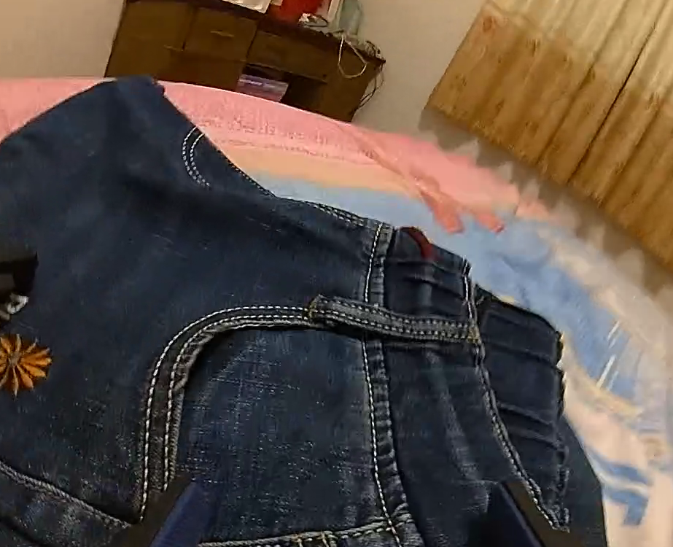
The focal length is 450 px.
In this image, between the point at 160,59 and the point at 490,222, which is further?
the point at 160,59

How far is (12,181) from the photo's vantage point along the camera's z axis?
5.28 inches

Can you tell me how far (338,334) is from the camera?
0.482 ft

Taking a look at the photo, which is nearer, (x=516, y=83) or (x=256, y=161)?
(x=256, y=161)

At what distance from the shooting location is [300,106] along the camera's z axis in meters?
2.057

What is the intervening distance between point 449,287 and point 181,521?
0.431 feet

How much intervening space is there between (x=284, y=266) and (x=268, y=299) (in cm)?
1.8

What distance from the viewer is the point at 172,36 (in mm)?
1374

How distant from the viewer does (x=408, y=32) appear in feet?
6.911

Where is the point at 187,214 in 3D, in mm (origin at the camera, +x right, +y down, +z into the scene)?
(-56, -24, 163)

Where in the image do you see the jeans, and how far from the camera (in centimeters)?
(266,375), 13.0 centimeters

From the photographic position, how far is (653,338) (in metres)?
0.567

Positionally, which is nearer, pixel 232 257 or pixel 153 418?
pixel 153 418

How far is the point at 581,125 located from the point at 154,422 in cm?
200.3

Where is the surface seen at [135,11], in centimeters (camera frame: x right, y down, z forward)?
(-80.7, -113.6, 149.4)

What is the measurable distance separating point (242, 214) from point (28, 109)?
0.751ft

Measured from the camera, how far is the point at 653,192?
1495 millimetres

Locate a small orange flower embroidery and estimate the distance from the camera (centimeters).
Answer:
(19, 363), 9.7 centimeters

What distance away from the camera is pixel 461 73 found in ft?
6.319
